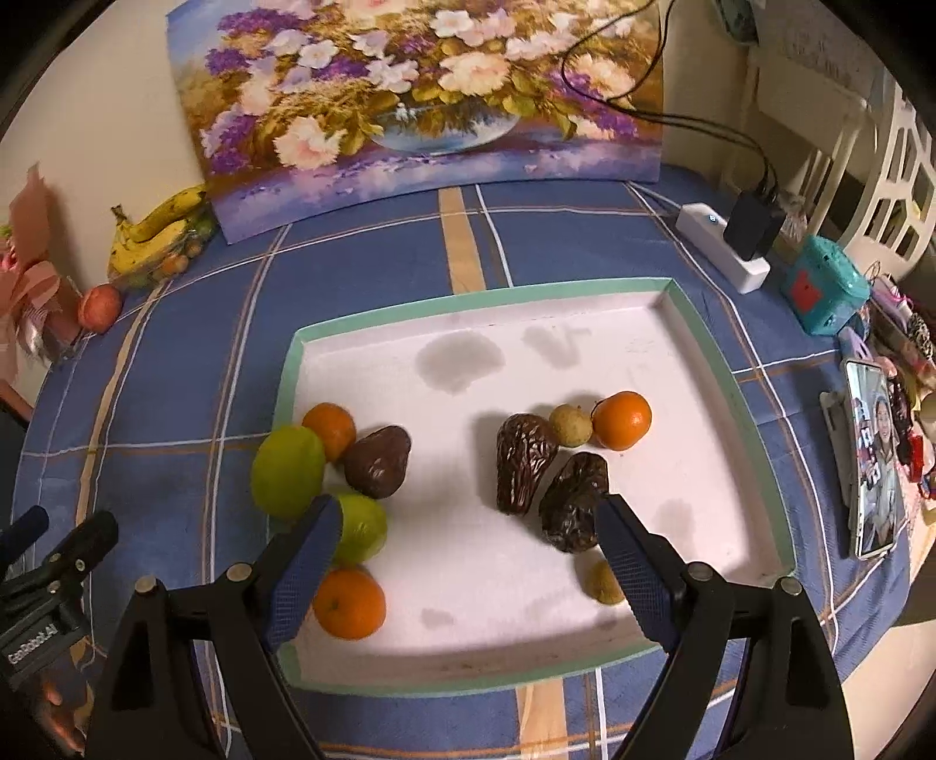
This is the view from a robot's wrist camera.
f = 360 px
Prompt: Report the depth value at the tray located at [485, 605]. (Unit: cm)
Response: It's roughly 16.7cm from the lens.

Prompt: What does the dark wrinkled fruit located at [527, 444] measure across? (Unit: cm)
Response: 2.7cm or so.

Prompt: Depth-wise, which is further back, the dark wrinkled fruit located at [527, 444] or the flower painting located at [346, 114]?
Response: The flower painting sits farther back.

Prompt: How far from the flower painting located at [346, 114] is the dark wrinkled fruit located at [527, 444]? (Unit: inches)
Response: Approximately 15.4in.

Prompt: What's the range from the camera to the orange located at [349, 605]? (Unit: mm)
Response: Looks like 143mm.

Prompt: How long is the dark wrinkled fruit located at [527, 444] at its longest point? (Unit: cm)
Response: Estimated 5.0cm.

